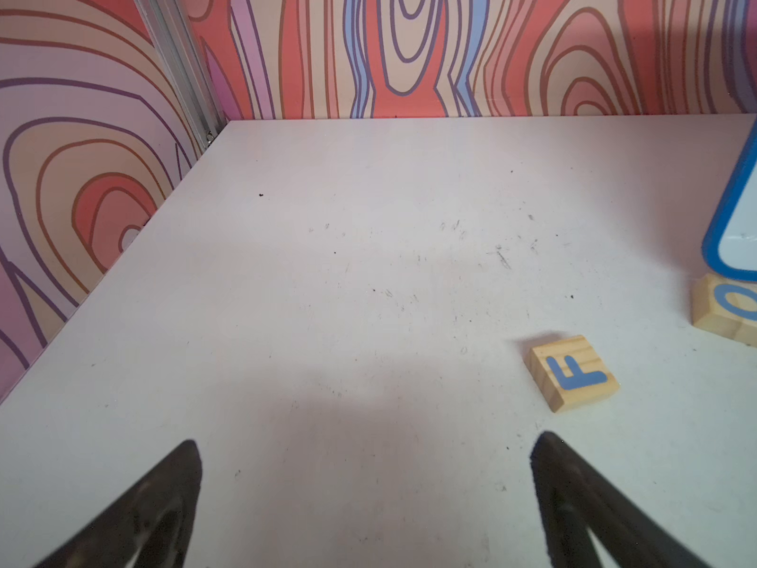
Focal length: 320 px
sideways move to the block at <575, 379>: Right 4.3 in
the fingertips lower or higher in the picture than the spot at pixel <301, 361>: Lower
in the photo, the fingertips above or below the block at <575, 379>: Below
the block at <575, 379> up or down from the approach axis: Down
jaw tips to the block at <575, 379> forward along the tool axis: 2.2 in
